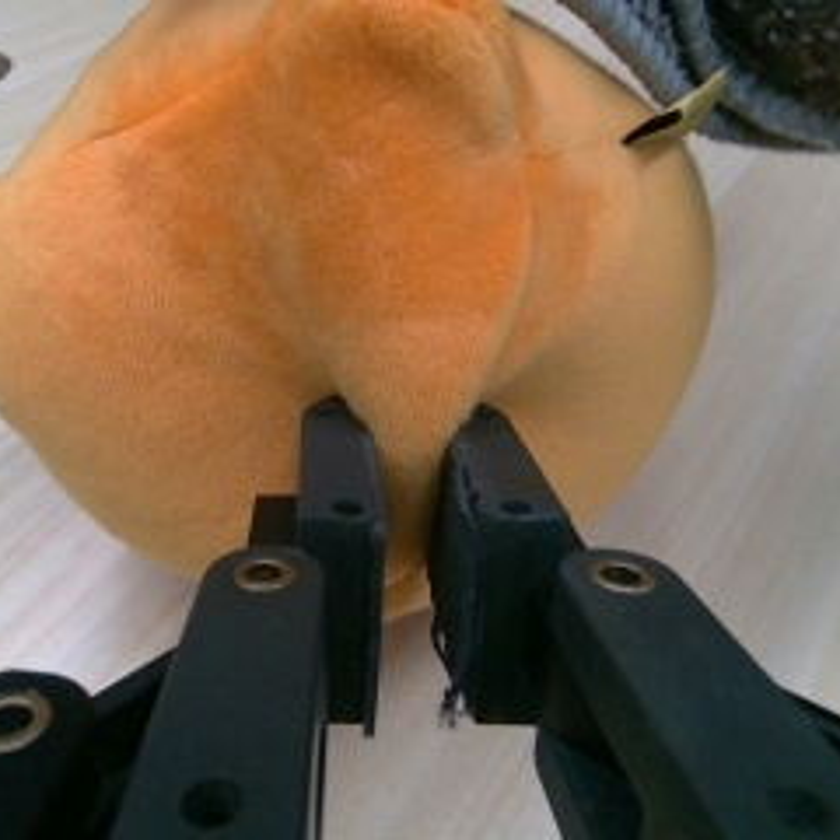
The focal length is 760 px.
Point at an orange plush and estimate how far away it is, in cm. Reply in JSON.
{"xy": [330, 201], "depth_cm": 9.1}
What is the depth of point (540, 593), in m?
0.076
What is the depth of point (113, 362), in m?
0.104
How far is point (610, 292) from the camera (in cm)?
10.2
